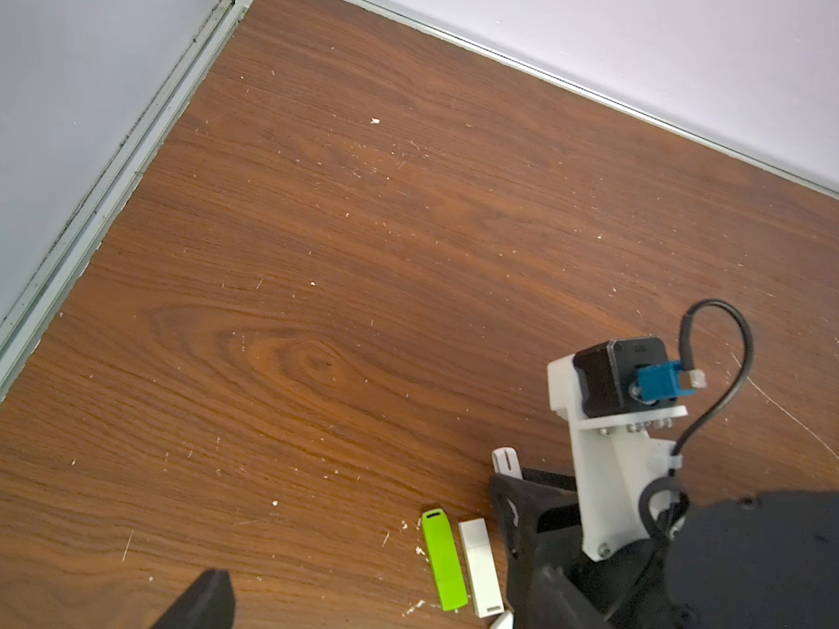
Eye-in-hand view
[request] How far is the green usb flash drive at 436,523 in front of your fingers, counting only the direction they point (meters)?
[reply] 0.125
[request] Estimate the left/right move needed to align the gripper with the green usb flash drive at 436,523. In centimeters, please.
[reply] 3.6 right
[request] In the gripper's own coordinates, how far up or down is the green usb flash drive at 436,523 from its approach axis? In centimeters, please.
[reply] 13.2 down
